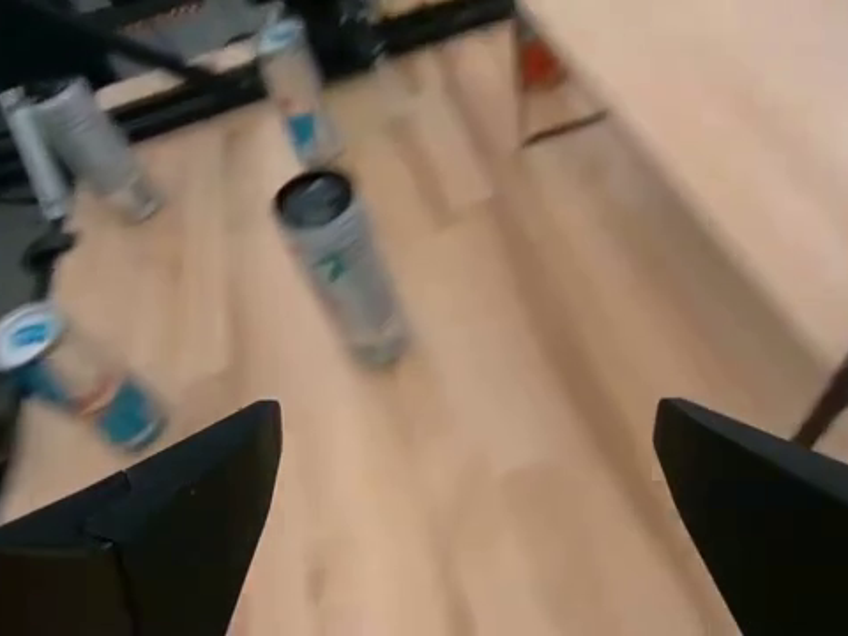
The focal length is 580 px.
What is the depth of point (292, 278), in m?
0.540
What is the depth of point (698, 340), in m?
0.422
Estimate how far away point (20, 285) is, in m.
0.632
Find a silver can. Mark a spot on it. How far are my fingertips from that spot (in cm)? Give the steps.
Where the fingertips would meet: pixel (478, 421), depth ≈ 10.9 cm
Silver can: pixel (322, 214), depth ≈ 34.2 cm
Forward = object depth - fingertip depth = 34.2 - 10.9 = 23.3 cm
Right of the fingertips ≈ -7.0 cm
Down from the fingertips ≈ -8.3 cm
Straight-line distance = √(forward² + right² + down²) = √(23.3² + (-7.0)² + (-8.3)²) = 25.7 cm
